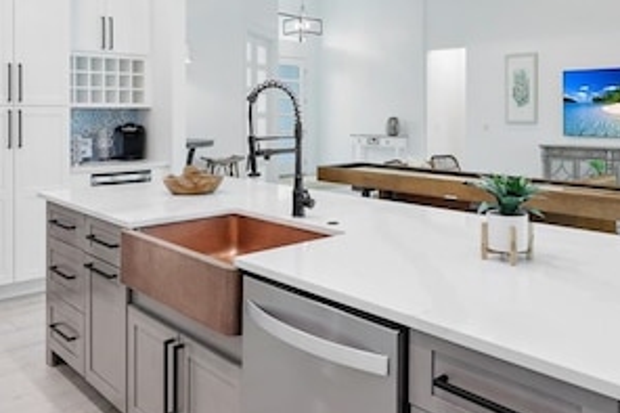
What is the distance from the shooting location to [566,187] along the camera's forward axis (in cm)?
233

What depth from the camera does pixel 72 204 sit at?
2715mm

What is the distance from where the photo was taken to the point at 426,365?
121cm

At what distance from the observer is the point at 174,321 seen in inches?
81.9

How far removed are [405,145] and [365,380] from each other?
28.2ft

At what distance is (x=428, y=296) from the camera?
1.30m

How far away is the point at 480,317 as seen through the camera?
116 centimetres

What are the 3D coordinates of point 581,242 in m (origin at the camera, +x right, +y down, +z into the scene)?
(0.84, 0.11, 1.75)

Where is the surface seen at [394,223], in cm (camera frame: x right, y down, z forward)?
(32, 5, 214)

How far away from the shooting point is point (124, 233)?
222 cm

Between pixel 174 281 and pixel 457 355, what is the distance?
40.5 inches

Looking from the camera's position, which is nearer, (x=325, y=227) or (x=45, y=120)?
(x=325, y=227)

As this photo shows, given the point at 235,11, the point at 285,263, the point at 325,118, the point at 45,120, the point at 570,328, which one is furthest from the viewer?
the point at 325,118

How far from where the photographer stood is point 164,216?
93.2 inches

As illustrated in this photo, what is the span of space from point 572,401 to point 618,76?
6792mm

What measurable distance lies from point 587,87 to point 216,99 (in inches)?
180

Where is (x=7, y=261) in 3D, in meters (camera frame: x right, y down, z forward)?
(-2.01, 0.33, 4.22)

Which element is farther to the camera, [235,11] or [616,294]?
[235,11]

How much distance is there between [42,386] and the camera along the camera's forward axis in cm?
302

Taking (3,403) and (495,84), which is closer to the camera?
(3,403)

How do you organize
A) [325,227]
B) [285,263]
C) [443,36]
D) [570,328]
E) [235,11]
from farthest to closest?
[443,36] > [235,11] > [325,227] > [285,263] > [570,328]

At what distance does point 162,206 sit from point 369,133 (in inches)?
309

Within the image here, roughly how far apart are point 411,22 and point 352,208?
7509 mm
